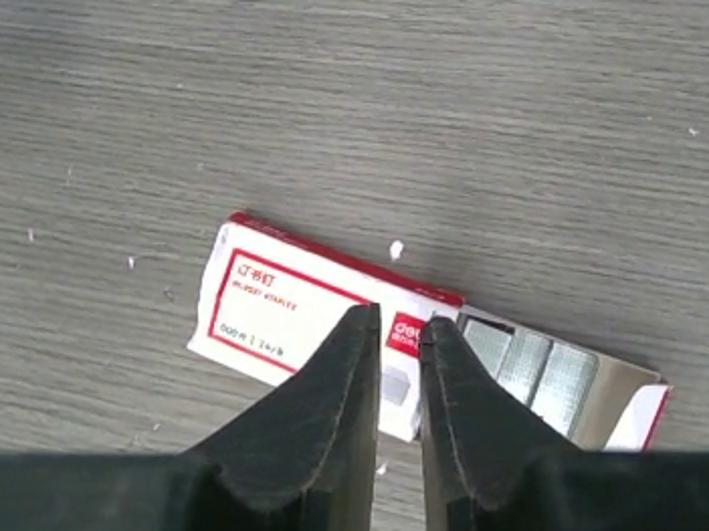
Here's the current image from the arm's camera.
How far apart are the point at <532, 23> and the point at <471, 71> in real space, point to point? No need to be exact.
20mm
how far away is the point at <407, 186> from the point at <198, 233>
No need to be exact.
63mm
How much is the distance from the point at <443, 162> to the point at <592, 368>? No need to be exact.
66mm
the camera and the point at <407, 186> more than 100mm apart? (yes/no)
Yes
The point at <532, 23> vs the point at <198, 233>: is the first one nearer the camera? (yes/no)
Yes
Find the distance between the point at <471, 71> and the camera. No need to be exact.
203mm
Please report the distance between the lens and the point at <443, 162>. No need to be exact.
208mm
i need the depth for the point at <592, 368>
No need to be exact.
201mm
